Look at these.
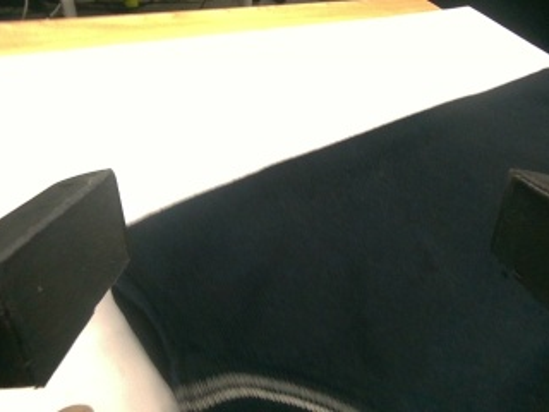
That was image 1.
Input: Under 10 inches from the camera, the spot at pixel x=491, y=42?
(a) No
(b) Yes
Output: a
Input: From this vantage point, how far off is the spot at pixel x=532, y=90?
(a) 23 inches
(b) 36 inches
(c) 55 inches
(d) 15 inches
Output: d
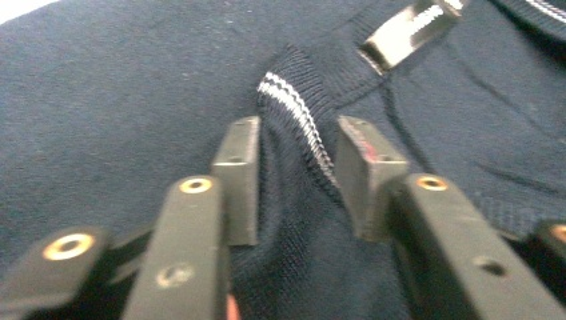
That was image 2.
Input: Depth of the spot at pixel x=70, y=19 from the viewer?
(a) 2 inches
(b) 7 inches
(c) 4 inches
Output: c
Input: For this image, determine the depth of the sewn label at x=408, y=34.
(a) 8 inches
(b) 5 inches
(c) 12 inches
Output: b
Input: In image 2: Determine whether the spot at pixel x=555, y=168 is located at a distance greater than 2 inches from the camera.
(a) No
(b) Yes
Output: b
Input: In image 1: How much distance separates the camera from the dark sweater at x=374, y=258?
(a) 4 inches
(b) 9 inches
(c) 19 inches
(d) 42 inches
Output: b
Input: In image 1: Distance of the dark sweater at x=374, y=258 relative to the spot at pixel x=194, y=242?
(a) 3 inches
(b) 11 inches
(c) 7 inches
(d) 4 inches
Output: d
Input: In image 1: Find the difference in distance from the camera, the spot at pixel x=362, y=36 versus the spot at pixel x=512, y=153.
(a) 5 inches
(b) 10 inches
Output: a
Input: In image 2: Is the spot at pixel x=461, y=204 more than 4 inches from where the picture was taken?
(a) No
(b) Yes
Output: a
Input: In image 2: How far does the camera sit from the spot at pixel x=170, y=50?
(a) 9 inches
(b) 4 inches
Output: b
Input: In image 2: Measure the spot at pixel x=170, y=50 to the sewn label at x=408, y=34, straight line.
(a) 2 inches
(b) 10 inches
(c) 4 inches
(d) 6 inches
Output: c
